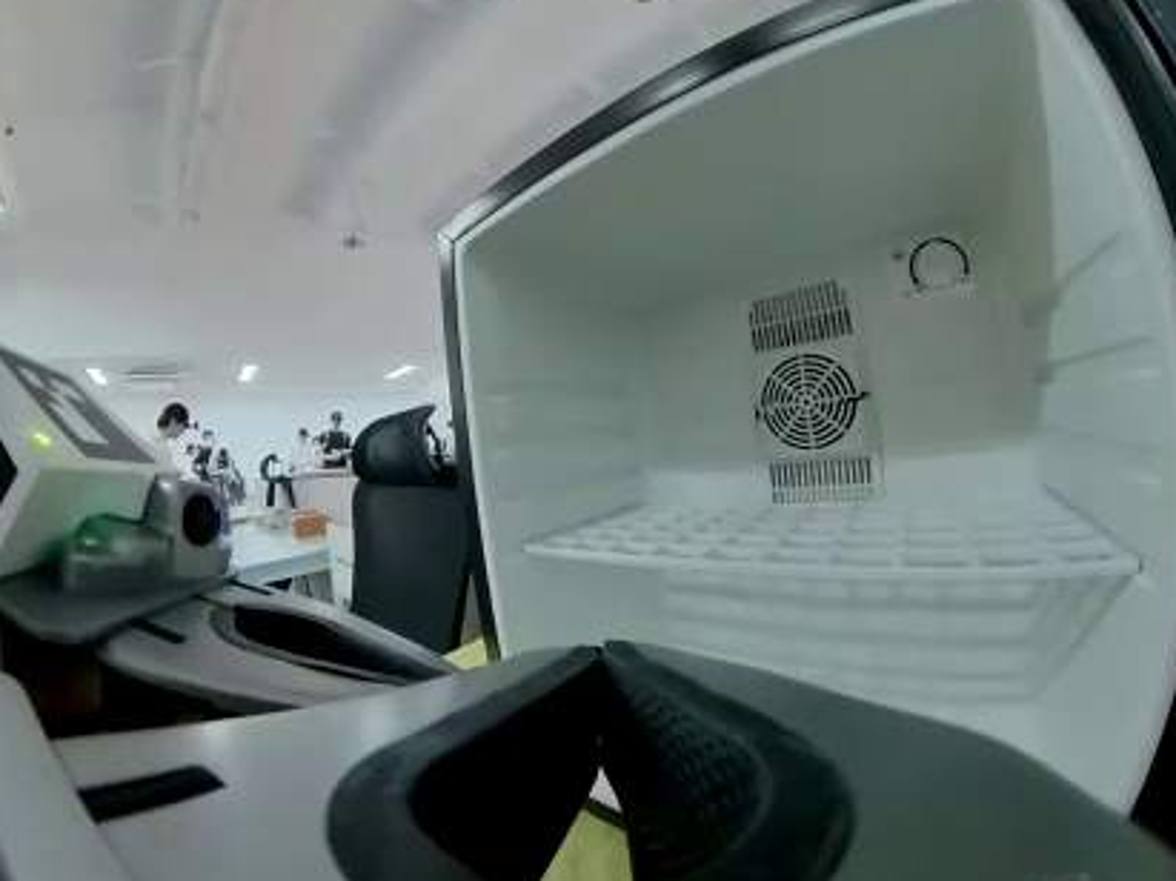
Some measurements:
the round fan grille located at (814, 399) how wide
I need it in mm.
To fit around the round fan grille located at (814, 399), the fingers should spread 83 millimetres.
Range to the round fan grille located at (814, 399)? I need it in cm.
From the lens, the round fan grille located at (814, 399) is about 34.3 centimetres away.
